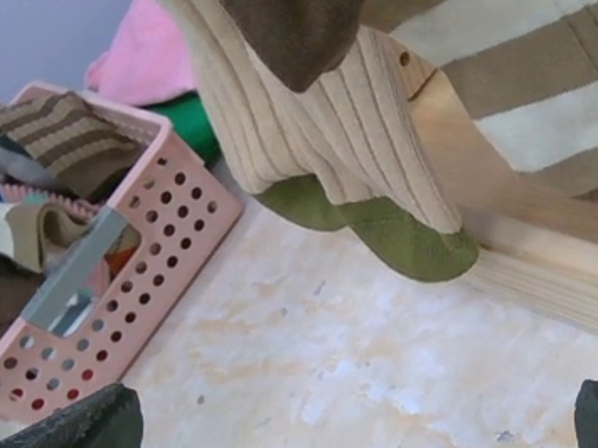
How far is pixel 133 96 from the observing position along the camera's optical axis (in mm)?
644

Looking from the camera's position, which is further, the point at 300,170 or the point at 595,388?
the point at 300,170

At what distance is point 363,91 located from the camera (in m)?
0.235

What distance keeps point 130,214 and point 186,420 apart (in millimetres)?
127

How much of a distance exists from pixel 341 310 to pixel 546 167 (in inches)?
7.31

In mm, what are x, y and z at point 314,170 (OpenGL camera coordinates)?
(7, 21, -302)

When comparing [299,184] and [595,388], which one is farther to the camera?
[299,184]

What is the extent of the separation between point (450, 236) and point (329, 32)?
0.111 m

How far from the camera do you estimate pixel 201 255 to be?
49.1 cm

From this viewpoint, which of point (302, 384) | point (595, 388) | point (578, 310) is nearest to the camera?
point (595, 388)

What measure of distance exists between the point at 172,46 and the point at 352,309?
13.41 inches

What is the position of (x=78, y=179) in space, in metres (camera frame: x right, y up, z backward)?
(-0.147, 0.029, -0.516)

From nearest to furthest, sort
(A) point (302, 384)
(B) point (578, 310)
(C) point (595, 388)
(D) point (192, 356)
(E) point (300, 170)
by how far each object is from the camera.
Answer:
1. (C) point (595, 388)
2. (B) point (578, 310)
3. (E) point (300, 170)
4. (A) point (302, 384)
5. (D) point (192, 356)

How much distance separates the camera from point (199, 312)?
47.3 centimetres

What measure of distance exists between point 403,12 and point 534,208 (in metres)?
0.165

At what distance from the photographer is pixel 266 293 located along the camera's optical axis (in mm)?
441

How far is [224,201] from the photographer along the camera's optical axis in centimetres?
49.3

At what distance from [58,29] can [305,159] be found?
0.663m

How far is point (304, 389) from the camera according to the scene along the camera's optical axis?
0.376 metres

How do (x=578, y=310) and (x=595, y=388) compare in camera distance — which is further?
(x=578, y=310)

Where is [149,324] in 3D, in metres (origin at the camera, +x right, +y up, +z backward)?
(-0.096, -0.066, -0.481)

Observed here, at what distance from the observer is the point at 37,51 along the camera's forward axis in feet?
2.829

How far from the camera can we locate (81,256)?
43.3cm
